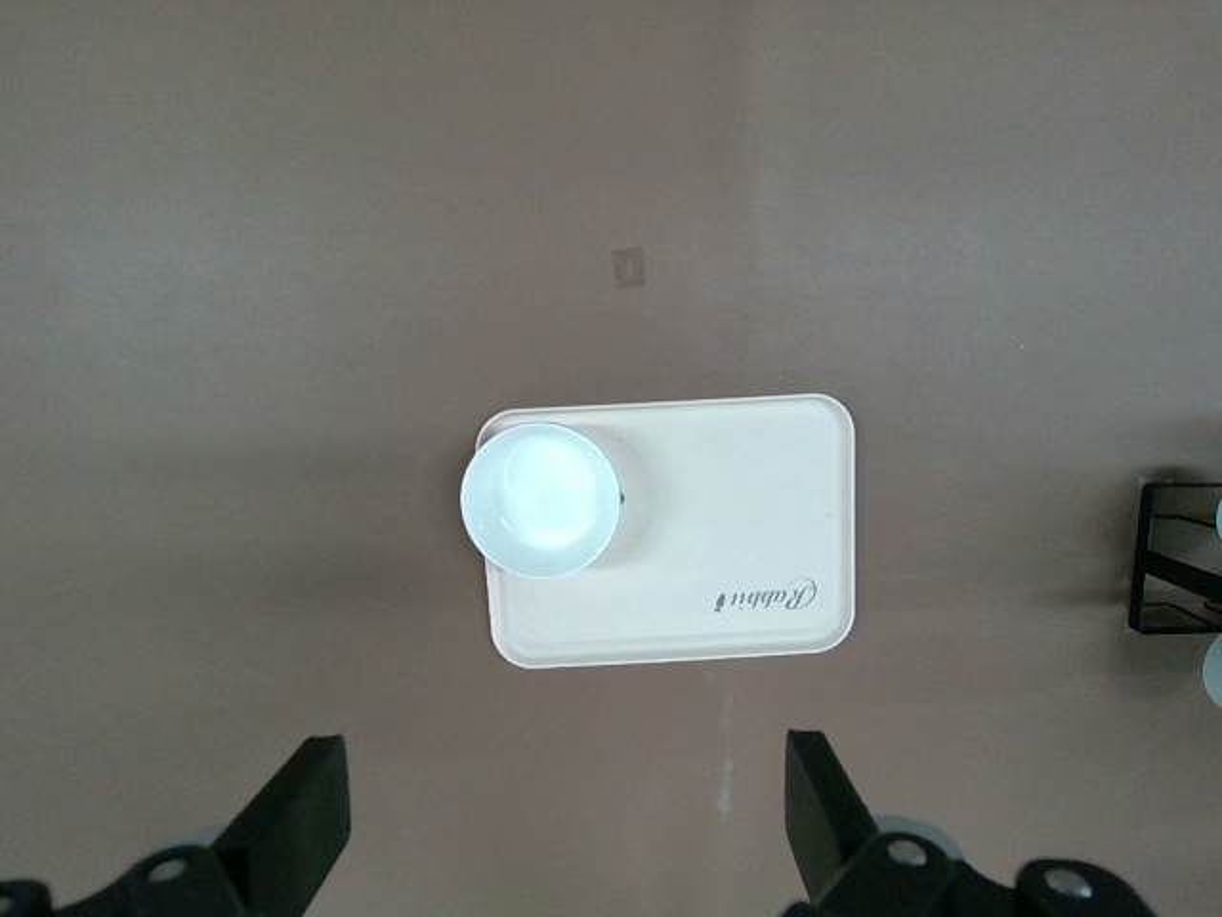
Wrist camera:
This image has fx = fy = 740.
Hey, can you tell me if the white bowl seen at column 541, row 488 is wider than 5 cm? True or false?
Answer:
True
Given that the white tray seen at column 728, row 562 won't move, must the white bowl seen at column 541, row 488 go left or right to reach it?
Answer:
Right
